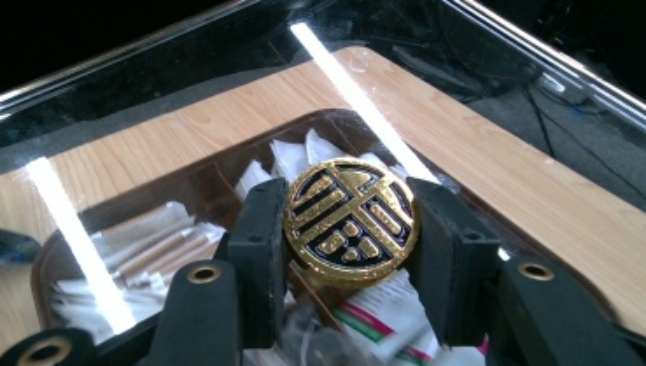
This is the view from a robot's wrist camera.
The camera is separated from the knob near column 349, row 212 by 9.2 cm.
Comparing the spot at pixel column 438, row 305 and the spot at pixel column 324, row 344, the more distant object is the spot at pixel column 324, row 344.
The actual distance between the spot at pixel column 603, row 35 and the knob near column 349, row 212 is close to 208.0 cm.
